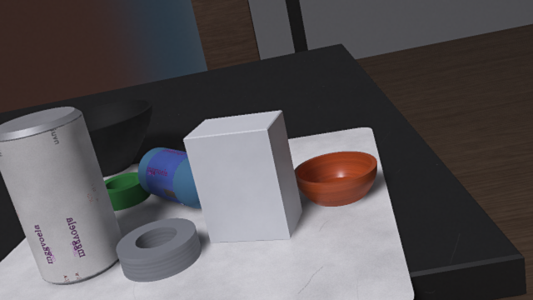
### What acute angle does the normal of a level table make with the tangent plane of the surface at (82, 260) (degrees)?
~0°.

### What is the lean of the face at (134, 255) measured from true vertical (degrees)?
~88°.

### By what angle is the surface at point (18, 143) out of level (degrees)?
~90°.

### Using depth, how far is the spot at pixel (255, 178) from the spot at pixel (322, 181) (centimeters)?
~10.5 cm.

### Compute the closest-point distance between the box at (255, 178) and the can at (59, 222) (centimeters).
~7.0 cm.

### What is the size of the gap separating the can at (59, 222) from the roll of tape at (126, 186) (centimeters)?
~6.5 cm.

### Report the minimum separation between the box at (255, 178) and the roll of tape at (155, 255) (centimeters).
~0.8 cm.

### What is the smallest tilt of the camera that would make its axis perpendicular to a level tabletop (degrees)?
~71°.

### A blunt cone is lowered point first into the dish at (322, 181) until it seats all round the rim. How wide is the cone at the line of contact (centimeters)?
~6.2 cm.

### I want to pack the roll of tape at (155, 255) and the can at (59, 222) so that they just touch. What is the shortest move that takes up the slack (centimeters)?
~0.5 cm.

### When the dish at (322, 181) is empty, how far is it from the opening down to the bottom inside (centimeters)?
~2.0 cm.

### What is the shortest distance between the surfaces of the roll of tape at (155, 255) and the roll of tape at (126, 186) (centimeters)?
~9.8 cm.

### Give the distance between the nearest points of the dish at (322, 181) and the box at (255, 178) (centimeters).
~0.4 cm.

